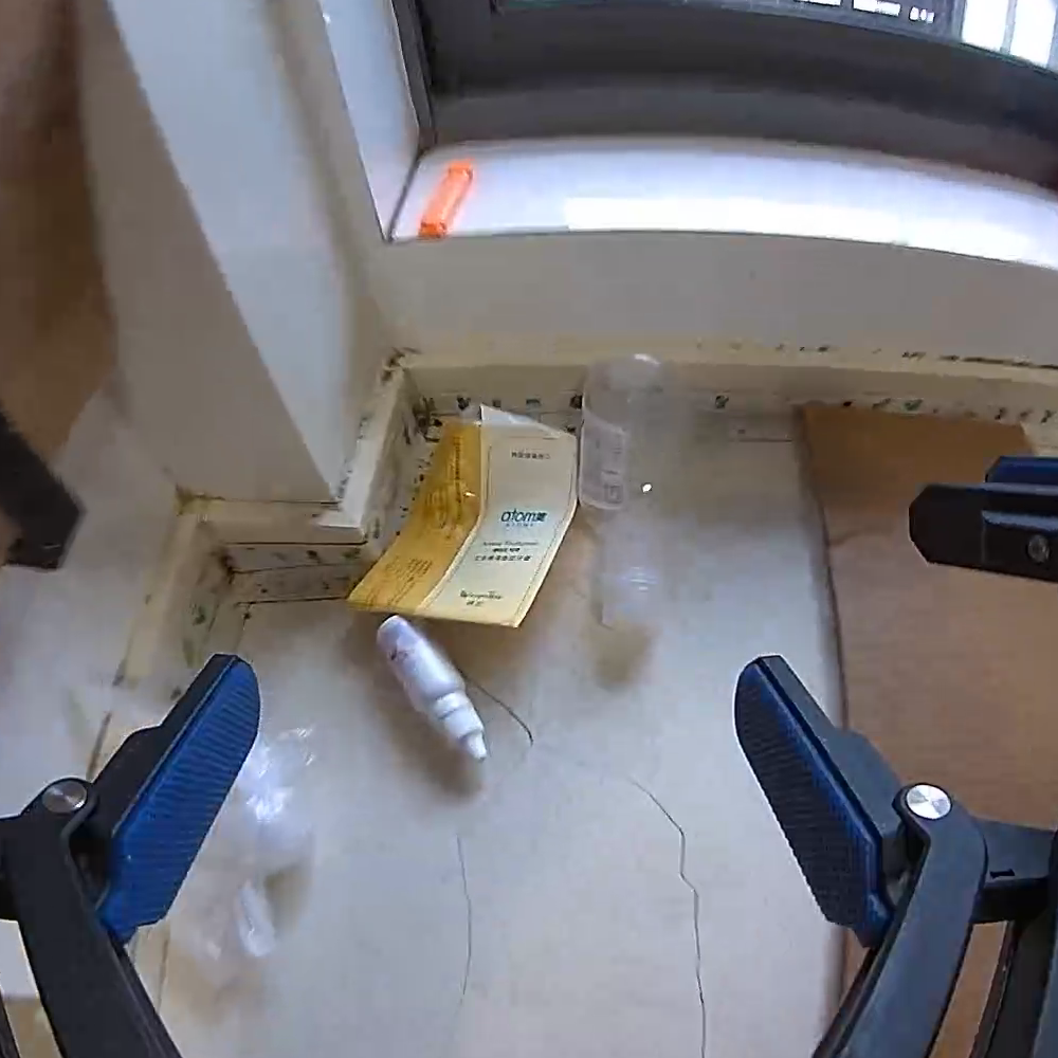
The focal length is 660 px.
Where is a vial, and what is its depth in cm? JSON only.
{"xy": [435, 688], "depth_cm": 25.6}
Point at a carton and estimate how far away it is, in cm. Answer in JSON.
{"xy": [467, 529], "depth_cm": 29.8}
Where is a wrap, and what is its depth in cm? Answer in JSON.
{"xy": [271, 831], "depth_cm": 24.6}
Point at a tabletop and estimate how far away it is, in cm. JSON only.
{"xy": [578, 883], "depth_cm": 22.0}
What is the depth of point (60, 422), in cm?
19.9
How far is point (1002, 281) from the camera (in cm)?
24.5
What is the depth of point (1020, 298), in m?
0.249
